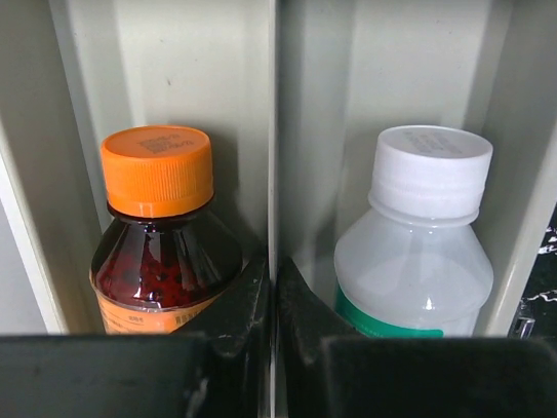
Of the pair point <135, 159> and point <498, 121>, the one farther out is point <498, 121>.
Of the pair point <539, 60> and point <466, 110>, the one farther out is point <466, 110>.
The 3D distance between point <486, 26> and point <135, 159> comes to 0.103 m.
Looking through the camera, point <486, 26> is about 0.114 m away.
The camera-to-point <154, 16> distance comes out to 0.111 m.
